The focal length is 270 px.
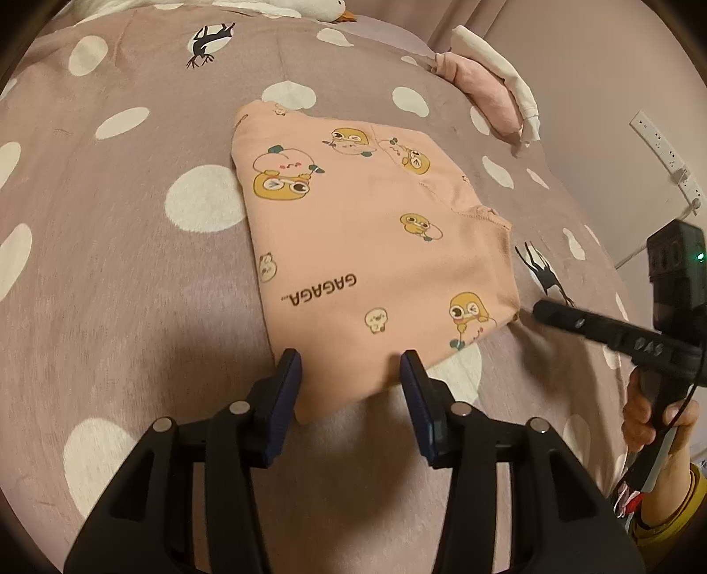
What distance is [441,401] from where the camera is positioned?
82mm

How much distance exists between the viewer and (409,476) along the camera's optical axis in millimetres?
110

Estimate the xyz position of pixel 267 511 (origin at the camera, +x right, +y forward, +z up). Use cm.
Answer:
(-3.7, 8.2, -9.4)

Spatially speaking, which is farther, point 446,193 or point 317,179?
point 446,193

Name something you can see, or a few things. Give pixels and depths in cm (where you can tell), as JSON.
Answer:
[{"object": "peach garment", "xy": [376, 230], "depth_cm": 15.0}, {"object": "power strip", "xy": [663, 150]}, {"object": "spotted bedspread", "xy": [110, 265]}]

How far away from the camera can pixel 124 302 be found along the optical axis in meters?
0.102

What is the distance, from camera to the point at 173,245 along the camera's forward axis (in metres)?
0.130

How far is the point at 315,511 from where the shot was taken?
3.50 inches

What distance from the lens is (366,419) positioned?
0.121 meters

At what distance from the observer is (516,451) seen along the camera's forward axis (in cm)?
6.2

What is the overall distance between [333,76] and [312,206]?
28.8 cm

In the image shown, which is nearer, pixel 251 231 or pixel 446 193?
pixel 251 231

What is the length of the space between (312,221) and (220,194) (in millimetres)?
79

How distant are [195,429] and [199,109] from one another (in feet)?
0.960

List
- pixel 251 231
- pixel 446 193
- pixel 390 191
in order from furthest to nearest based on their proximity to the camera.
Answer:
pixel 446 193
pixel 390 191
pixel 251 231

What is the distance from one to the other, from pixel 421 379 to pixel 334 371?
41mm

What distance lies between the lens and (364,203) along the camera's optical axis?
0.159 m

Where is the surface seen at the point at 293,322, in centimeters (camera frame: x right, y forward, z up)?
(-2.8, 12.2, -1.5)
